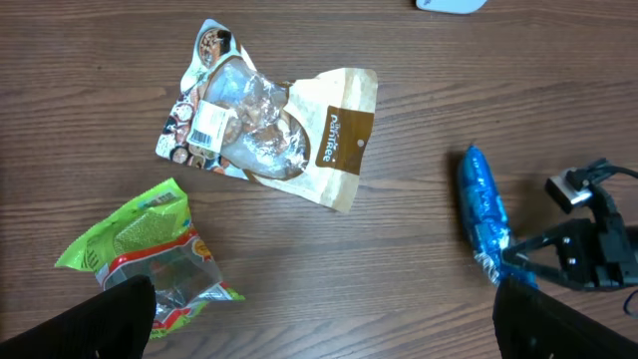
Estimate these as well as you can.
With respect to the gripper tips, the lateral displacement of the white barcode label at 204,138 is 12.3 centimeters to the left.
Only counting the approach direction, the snack bag at 277,135 is forward of the fingertip plane by 27.0 centimeters.
The snack bag at 277,135 is positioned to the gripper's left.
